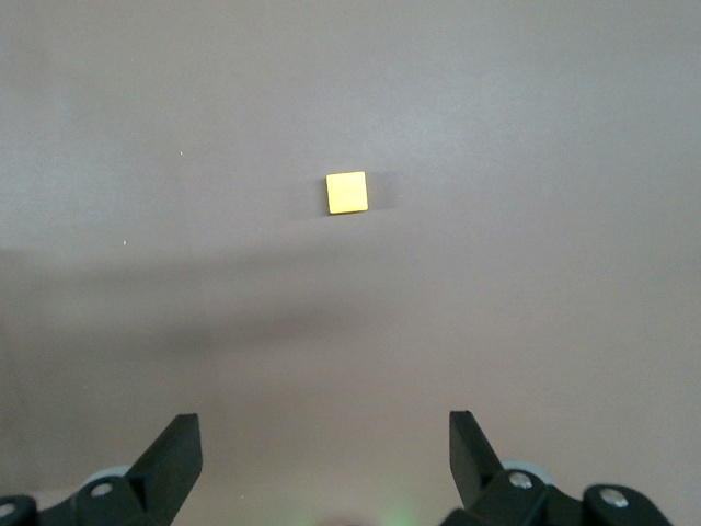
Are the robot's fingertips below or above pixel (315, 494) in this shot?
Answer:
above
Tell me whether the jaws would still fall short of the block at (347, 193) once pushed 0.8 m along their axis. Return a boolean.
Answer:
false
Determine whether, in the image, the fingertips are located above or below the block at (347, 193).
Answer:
below
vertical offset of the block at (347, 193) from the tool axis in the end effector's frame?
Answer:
0.107 m up
